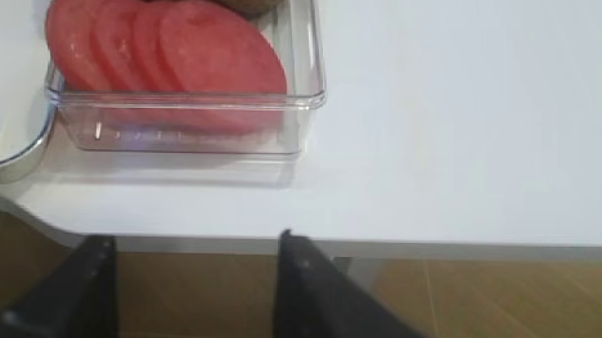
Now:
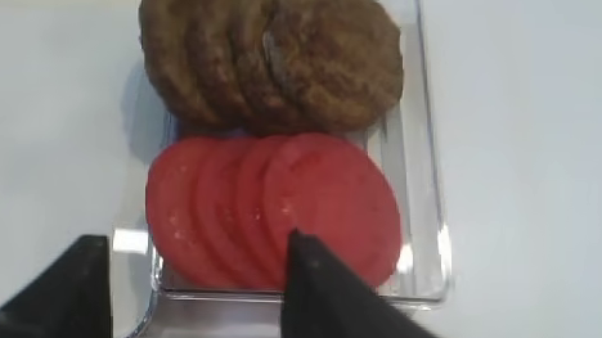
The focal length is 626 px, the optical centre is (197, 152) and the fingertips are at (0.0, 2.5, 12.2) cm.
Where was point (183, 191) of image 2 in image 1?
[83, 23]
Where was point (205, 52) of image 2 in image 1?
out of view
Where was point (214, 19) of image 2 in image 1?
out of view
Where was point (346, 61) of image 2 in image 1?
out of view
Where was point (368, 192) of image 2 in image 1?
[259, 55]
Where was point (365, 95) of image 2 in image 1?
out of view
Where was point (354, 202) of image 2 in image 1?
[245, 58]
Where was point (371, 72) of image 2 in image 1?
out of view
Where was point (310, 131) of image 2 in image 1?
out of view
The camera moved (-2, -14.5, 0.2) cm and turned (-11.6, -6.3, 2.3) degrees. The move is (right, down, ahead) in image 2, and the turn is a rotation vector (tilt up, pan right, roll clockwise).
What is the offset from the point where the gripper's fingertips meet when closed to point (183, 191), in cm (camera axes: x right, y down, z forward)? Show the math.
In image 1: (83, 23)
Lens distortion: small
Without the rotation = (83, 23) rotated by (11.6, 6.3, -2.3) degrees = (140, -110)
Disparity in y = -110 - 191 = -301 px
Pixels from centre = -110 - 152 = -262 px
Depth = (focal length × move down - pixels from centre × move ahead) / disparity = (626 × (-14.5) - (-262) × 0.2) / (-301) = (-9077 - (-52.4)) / (-301) = -9024.6 / (-301) = 30.0 cm
Right of the camera = (x - centre x) × depth / focal length = (183 - 197) × 30.0 / 626 = -0.7 cm
Down from the camera = (y - centre y) × depth / focal length = (191 - 152) × 30.0 / 626 = 1.9 cm
From the fingertips = (right, down, depth) - fingertips = (-0.7, 1.9, 30.0) - (0.0, 2.5, 12.2) = (-0.7, -0.6, 17.8) cm
Is that point where the fingertips would close? no
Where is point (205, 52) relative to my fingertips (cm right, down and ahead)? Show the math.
In image 1: out of view, so can't triangulate
Depth ≈ 31.6 cm
Right of the camera = (x - centre x) × depth / focal length = (205 - 197) × 31.6 / 626 = 0.4 cm
Down from the camera = (y - centre y) × depth / focal length = (52 - 152) × 31.6 / 626 = -5.0 cm
From the fingertips = (right, down, depth) - fingertips = (0.4, -5.0, 31.6) - (0.0, 2.5, 12.2) = (0.4, -7.5, 19.4) cm
Is that point where the fingertips would close? no
